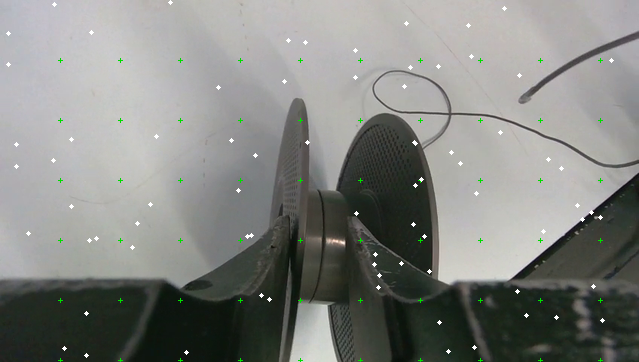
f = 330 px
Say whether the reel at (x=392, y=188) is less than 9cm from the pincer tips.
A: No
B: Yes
B
